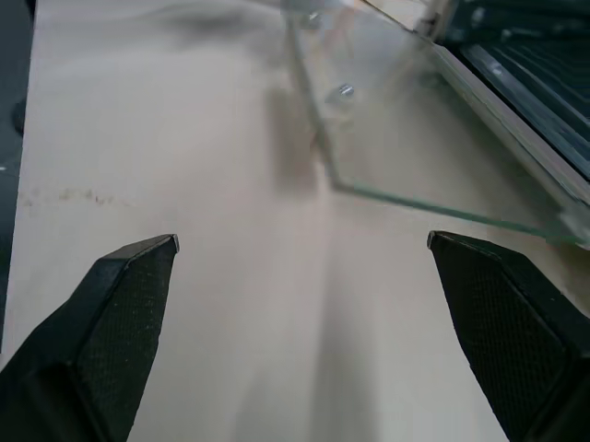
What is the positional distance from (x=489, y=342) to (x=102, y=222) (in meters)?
0.167

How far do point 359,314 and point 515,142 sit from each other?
0.142m

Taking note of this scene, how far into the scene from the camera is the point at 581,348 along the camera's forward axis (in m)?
0.055

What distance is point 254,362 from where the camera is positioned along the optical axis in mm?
137

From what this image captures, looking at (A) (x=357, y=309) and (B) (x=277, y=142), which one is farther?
(B) (x=277, y=142)

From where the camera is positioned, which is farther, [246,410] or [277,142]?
[277,142]

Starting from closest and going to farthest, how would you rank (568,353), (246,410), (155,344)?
(568,353)
(155,344)
(246,410)

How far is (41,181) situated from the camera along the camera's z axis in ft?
0.613

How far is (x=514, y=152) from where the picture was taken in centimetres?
21.0

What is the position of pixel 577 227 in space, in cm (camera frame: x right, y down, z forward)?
(14.3, 0.4, 17.9)

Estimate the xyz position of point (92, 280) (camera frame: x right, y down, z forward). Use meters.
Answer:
(-0.037, 0.011, 0.068)

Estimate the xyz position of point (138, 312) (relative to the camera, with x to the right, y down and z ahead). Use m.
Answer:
(-0.031, 0.019, 0.075)

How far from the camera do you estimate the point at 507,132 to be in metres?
0.213

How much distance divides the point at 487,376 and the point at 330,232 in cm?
12.0

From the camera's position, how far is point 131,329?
0.071m

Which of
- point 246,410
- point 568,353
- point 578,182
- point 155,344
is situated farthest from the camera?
point 578,182

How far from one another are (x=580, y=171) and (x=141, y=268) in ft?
0.763

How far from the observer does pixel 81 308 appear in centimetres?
6.2

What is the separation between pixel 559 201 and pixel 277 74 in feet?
0.714

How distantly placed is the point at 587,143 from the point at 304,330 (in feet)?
0.689

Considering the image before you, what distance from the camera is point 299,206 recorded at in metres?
0.202

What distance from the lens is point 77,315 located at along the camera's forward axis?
6.1 cm

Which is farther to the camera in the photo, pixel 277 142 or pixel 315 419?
pixel 277 142
